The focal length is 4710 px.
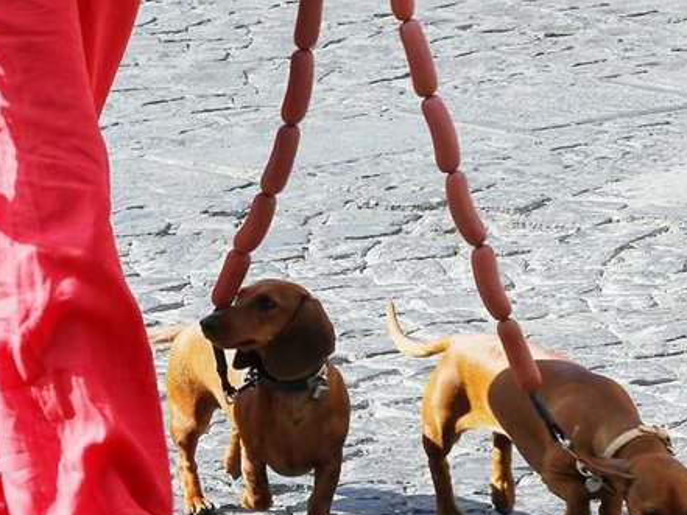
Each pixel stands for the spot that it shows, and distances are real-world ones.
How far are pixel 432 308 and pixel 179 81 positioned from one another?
5.32 meters

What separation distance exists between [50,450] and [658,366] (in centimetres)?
341

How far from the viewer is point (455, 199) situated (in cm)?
786

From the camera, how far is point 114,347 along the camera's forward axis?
756cm

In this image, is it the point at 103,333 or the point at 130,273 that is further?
the point at 130,273

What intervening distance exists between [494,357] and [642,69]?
8.59 meters

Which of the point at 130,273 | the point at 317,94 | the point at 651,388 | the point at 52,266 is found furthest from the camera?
the point at 317,94

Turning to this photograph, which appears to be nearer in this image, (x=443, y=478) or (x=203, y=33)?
(x=443, y=478)

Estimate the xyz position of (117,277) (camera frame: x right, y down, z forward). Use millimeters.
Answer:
(-363, 32, 7567)

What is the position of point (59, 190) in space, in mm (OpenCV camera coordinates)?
(-453, -107, 7530)

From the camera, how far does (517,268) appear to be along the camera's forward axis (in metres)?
12.5

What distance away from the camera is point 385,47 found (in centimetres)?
1782

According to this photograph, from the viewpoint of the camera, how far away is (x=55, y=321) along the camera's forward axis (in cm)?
747

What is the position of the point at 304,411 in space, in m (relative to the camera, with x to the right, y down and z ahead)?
(-0.07, 0.27, 8.29)

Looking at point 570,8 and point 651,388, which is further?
point 570,8

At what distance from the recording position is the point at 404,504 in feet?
29.5

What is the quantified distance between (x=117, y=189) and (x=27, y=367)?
22.3 ft

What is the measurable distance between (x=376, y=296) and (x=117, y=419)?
4.61m

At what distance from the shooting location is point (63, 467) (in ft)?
24.3

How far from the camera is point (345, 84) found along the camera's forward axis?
54.7 ft

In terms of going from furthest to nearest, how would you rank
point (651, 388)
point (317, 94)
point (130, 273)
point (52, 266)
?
point (317, 94) → point (130, 273) → point (651, 388) → point (52, 266)

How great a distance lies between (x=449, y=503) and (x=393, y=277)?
373 centimetres

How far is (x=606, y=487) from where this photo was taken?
7959 millimetres
